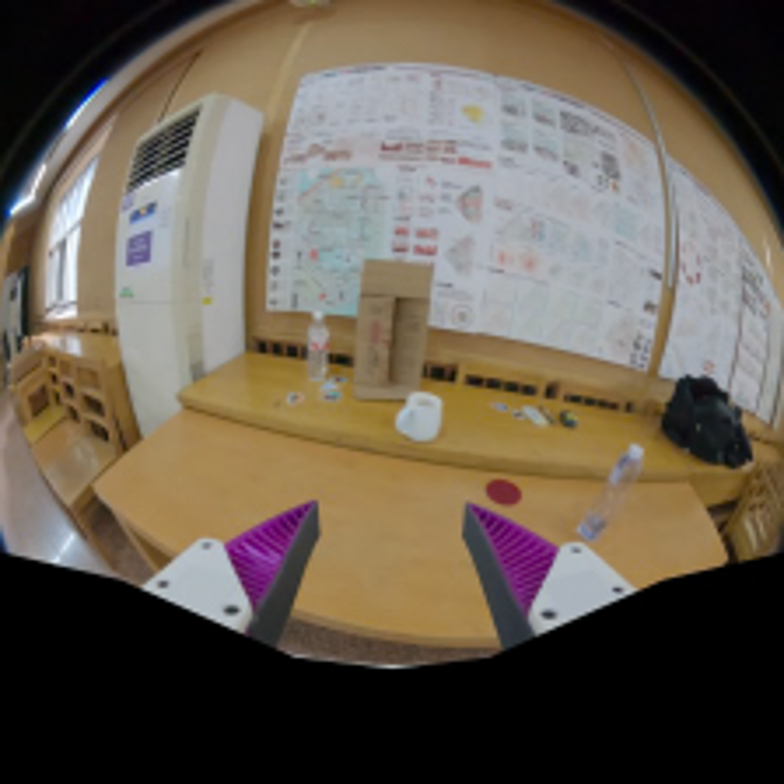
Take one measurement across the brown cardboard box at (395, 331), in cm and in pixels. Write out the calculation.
Actual size: about 21.2 cm
Opposite edges: (357, 328), (423, 334)
Size in pixels = sqrt((423 - 357)^2 + (334 - 328)^2) = 66 px
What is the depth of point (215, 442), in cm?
70.1
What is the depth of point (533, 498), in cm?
64.4
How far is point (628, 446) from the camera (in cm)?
79.0
